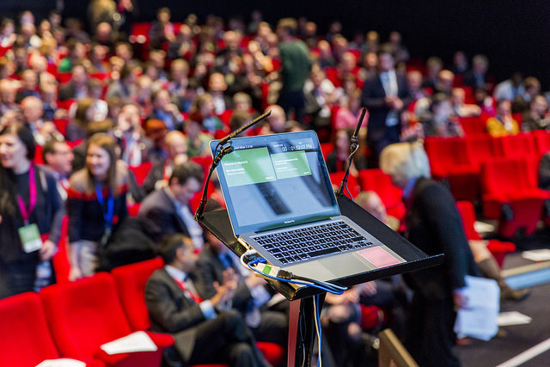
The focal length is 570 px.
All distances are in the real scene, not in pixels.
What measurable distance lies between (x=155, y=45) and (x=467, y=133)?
180 inches

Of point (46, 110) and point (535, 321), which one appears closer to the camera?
point (535, 321)

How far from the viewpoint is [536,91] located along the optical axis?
7.05 m

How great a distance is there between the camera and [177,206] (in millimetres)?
3143

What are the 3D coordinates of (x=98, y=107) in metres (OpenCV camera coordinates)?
(-1.59, -0.69, 5.14)

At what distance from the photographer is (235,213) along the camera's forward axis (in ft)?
3.70

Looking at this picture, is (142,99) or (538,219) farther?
(142,99)

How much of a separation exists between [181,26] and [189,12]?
1347 millimetres

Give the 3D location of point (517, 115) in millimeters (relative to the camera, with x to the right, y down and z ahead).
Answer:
(2968, -830, 6973)

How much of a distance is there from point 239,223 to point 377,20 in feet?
30.1

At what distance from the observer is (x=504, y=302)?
3.43 meters

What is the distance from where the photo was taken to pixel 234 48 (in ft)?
25.2

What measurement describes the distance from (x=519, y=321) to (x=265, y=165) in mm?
2678

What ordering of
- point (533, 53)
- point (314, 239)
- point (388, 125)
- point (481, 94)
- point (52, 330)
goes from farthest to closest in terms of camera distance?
point (481, 94)
point (388, 125)
point (533, 53)
point (52, 330)
point (314, 239)

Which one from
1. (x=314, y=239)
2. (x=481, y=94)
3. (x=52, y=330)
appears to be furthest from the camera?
(x=481, y=94)

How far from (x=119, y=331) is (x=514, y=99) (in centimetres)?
632

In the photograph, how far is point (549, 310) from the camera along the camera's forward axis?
3436mm

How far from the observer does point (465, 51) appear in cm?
905

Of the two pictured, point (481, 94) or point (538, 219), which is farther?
point (481, 94)

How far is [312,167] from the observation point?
1269 mm

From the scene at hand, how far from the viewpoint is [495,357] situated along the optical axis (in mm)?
2916

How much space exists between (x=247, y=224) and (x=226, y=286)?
147 centimetres

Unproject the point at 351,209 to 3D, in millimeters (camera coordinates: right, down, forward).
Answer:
(176, 59, 1305)
